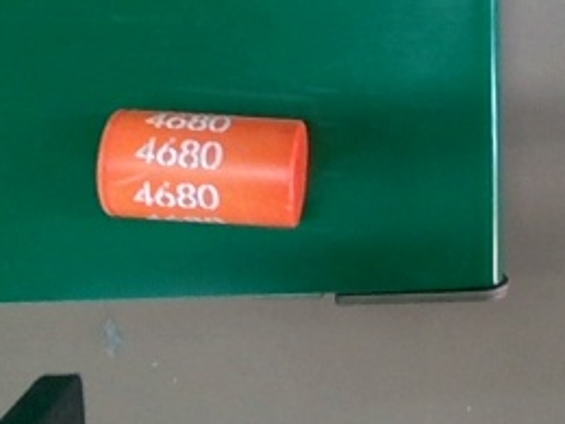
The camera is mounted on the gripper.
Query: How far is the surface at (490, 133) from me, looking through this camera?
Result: The camera is 14.7 inches from the surface at (490, 133).
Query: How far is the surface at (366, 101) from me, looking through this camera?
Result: The camera is 14.7 inches from the surface at (366, 101).
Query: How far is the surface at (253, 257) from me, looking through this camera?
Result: The camera is 15.8 inches from the surface at (253, 257).
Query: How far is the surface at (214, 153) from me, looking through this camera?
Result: The camera is 14.2 inches from the surface at (214, 153).
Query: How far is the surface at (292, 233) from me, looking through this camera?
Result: The camera is 15.6 inches from the surface at (292, 233).
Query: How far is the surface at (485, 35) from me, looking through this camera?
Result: The camera is 14.2 inches from the surface at (485, 35).
